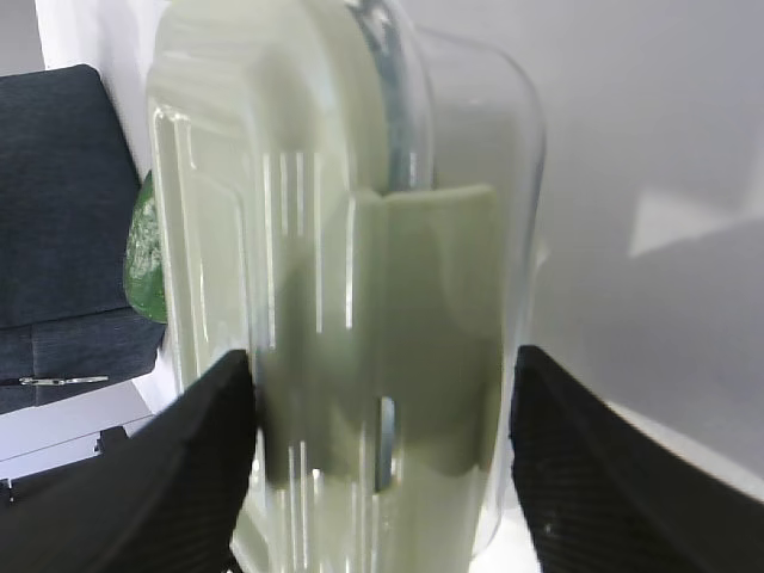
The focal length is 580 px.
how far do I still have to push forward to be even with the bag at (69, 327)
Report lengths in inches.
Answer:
8.9
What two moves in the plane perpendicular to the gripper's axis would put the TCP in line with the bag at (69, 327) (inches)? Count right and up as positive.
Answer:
[-7.5, -4.5]
